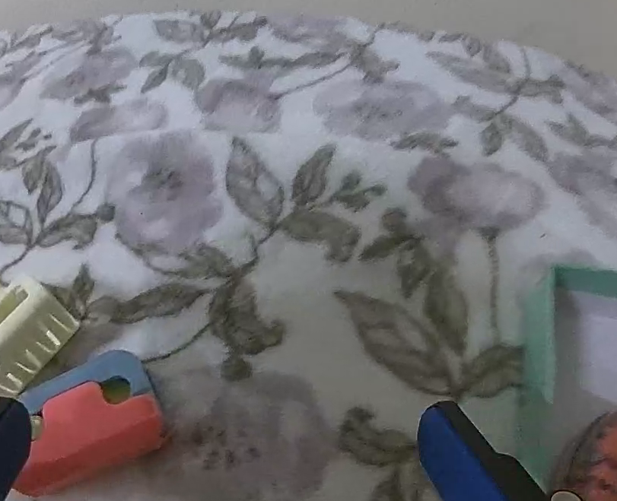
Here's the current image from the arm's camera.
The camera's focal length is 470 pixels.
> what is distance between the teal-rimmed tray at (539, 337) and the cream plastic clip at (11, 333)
20.0 cm
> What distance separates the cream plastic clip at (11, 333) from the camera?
15.1 cm
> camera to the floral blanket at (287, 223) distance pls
21.2 cm
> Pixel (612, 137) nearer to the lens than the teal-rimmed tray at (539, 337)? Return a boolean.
False
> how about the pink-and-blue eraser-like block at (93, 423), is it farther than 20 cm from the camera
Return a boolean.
False
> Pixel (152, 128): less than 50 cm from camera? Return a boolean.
True
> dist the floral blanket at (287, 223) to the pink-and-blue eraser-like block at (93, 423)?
11.9 cm
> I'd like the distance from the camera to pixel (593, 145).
24.1 cm
